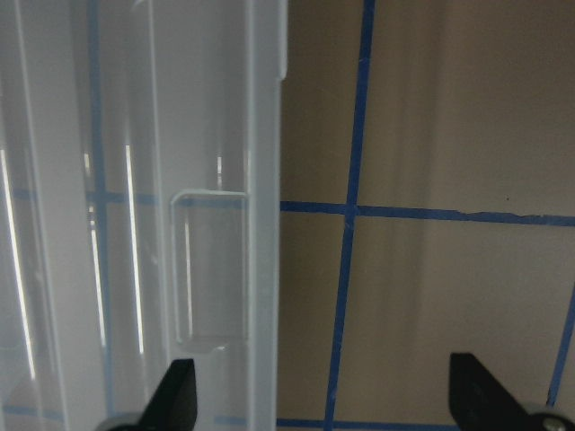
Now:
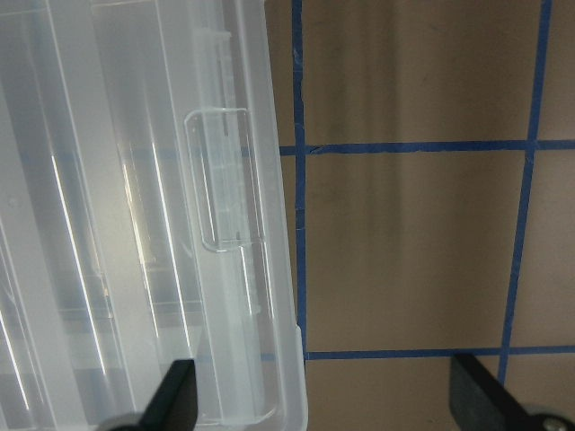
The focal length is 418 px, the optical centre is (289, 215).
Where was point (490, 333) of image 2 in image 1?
[313, 403]
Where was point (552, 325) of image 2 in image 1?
[381, 399]
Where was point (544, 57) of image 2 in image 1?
[362, 118]
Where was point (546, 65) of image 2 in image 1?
[365, 128]
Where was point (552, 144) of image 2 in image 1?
[373, 210]
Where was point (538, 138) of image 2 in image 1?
[358, 203]
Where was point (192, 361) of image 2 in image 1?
on the gripper
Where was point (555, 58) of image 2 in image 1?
[374, 121]
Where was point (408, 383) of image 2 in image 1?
out of view
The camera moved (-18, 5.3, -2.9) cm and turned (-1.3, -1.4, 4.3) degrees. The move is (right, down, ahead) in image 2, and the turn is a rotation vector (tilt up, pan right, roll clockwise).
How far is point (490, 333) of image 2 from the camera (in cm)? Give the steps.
Same point in image 1: (313, 403)
Lens distortion: small
Corrected for the turn = (313, 403) rotated by (1.3, 1.4, -4.3) degrees = (337, 389)
Shift in x = 337 − 490 = -153 px
Pixels from centre = 337 − 289 = 48 px
Depth = (focal length × move right − pixels from centre × move ahead) ÷ shift = (418 × (-18) − 48 × (-2.9)) ÷ (-153) = (-7524 − (-139.2)) ÷ (-153) = -7384.8 ÷ (-153) = 48.3 cm
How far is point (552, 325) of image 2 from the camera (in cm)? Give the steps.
Same point in image 1: (381, 399)
Lens distortion: small
Corrected for the turn = (381, 399) rotated by (1.3, 1.4, -4.3) degrees = (404, 381)
Shift in x = 404 − 552 = -148 px
Pixels from centre = 404 − 289 = 115 px
Depth = (focal length × move right − pixels from centre × move ahead) ÷ shift = (418 × (-18) − 115 × (-2.9)) ÷ (-148) = (-7524 − (-333.5)) ÷ (-148) = -7190.5 ÷ (-148) = 48.6 cm
